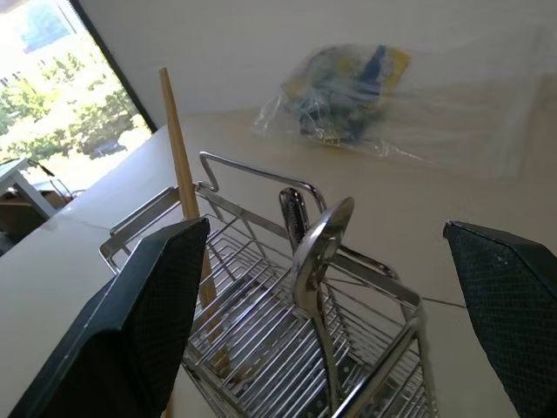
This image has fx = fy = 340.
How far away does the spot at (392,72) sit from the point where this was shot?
55.1 centimetres, roughly.
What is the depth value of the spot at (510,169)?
It's about 34.7 centimetres away.
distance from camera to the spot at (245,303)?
Looks like 32.7 centimetres.
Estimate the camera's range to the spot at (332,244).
12.3 centimetres, roughly.
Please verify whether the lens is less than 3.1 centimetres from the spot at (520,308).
No
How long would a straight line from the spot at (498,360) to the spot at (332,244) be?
Looks like 6.0 centimetres.
